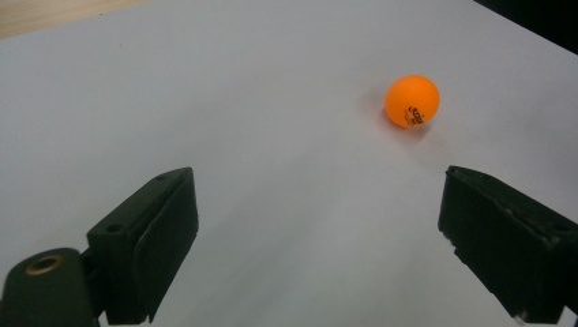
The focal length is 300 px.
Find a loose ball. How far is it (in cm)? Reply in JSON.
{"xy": [412, 101], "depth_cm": 21.4}
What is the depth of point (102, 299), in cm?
6.5
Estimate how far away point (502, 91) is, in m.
0.288
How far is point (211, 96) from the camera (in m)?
0.230
